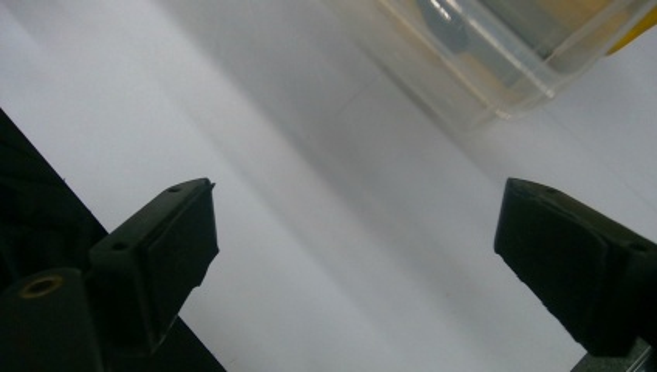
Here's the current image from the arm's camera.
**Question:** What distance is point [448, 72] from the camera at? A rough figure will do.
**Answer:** roughly 30 centimetres

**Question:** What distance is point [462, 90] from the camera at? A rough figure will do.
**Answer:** roughly 29 centimetres

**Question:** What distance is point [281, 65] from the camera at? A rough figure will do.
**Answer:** roughly 30 centimetres

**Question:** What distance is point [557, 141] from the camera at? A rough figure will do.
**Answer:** roughly 29 centimetres

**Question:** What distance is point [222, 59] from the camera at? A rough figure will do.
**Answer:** roughly 30 centimetres

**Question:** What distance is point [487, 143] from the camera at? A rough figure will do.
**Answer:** roughly 29 centimetres

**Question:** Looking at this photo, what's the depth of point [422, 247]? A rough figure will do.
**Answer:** roughly 28 centimetres

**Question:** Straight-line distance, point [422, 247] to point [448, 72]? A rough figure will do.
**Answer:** roughly 16 centimetres

